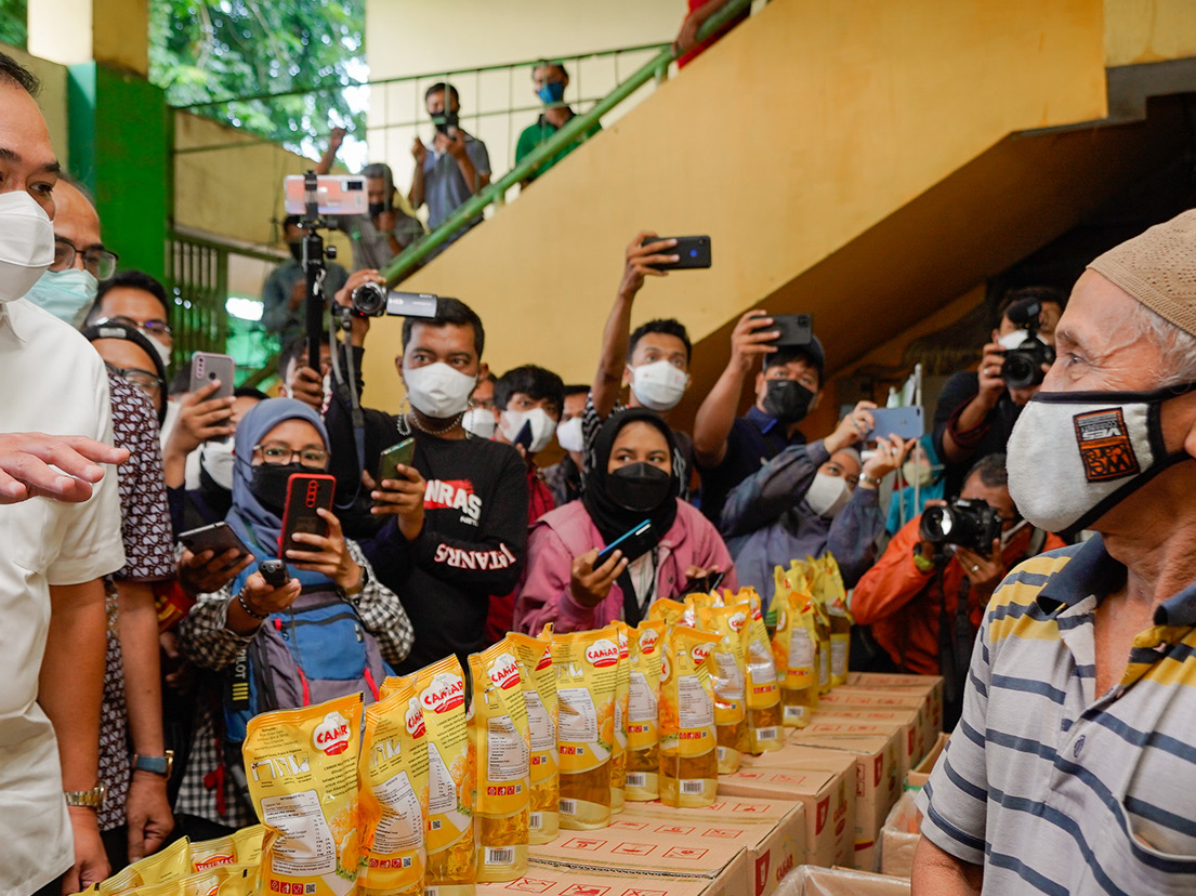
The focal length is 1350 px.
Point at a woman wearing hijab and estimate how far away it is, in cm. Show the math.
Pixel: (296, 613)
Edges: (251, 820), (304, 404)
Size in the image = √((304 − 251)² + (820 − 404)²) = 419 px
Actual size ≈ 63.3 cm
Depth = focal length × actual size / size in the image = 1350 × 63.3 / 419 = 203.9 cm
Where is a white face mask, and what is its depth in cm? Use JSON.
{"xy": [1087, 452], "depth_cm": 101.4}
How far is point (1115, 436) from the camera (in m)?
1.000
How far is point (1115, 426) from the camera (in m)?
1.000
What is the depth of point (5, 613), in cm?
127.9
